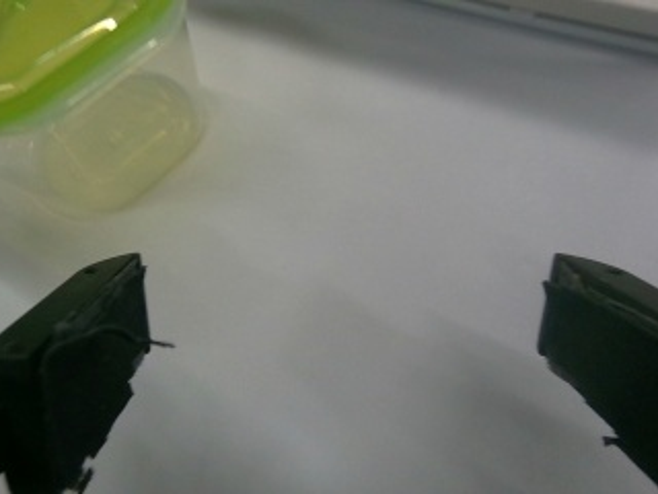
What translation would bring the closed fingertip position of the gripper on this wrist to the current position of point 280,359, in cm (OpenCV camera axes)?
(-1.7, 2.6, 1.8)

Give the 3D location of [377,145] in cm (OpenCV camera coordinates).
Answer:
(1.7, -3.7, 16.2)

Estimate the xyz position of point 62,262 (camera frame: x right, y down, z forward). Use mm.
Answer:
(-96, 6, 155)

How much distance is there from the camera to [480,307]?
131 mm

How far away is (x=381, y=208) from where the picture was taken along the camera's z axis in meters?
0.150

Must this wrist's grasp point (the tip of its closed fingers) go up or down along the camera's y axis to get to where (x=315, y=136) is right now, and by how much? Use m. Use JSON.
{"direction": "up", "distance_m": 0.048}

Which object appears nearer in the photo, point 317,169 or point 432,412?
point 432,412

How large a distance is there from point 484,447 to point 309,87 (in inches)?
5.53

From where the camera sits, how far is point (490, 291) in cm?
13.3

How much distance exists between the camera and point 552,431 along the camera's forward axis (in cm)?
11.5

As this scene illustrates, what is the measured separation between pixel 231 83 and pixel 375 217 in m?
0.090

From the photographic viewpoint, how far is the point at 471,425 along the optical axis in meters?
0.117

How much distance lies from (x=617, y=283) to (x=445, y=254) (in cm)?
6.3

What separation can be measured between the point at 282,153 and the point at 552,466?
0.413 feet

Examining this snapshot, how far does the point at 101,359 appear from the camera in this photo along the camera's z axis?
70mm

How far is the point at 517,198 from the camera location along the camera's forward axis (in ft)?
0.479

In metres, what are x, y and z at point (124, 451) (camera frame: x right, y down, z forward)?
(-0.058, 0.058, 0.123)

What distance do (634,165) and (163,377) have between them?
16.1 cm

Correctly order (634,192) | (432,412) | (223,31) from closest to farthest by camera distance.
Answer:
(432,412)
(634,192)
(223,31)

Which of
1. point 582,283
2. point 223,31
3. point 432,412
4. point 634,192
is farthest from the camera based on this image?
point 223,31

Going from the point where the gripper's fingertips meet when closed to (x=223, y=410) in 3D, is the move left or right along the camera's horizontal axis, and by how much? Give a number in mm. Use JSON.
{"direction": "left", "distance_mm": 32}

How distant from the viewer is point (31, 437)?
0.188ft

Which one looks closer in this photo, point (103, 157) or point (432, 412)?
point (432, 412)

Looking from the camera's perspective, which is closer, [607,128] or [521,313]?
[521,313]

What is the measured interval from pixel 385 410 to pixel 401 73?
0.415 feet

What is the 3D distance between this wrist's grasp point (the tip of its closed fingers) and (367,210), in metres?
0.043

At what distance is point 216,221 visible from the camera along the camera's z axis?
0.510ft
